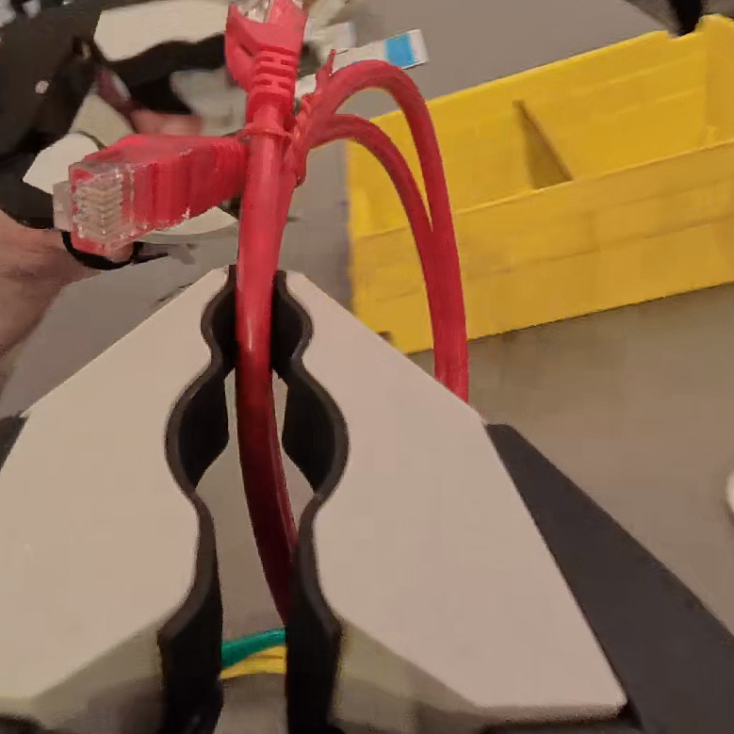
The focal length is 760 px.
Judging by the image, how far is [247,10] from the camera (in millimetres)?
145

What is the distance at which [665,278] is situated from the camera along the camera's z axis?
50.5 cm

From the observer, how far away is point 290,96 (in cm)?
13.4

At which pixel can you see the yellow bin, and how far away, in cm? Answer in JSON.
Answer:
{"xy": [599, 202], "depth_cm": 46.1}

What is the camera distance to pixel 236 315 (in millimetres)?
123

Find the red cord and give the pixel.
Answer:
[261, 427]

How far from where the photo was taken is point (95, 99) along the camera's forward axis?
0.31 metres

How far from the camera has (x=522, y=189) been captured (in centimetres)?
65.8

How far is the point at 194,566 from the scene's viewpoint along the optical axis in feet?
0.24

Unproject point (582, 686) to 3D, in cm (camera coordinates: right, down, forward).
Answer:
(1.8, 2.7, 7.0)

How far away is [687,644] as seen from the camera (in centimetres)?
7.5
